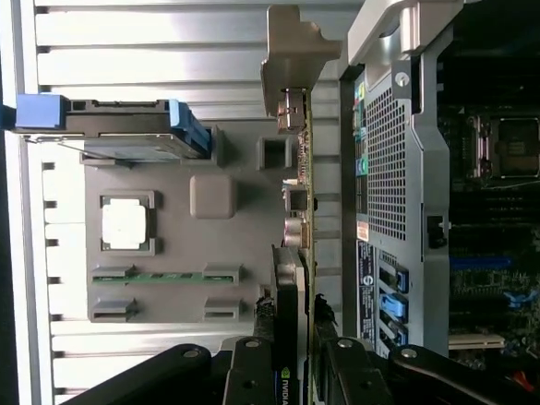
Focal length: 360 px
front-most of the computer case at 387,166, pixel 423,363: pixel 423,363
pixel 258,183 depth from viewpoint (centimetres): 37.8
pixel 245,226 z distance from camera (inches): 14.9
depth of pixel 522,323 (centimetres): 37.2
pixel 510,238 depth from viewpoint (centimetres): 36.9
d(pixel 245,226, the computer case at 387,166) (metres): 0.161
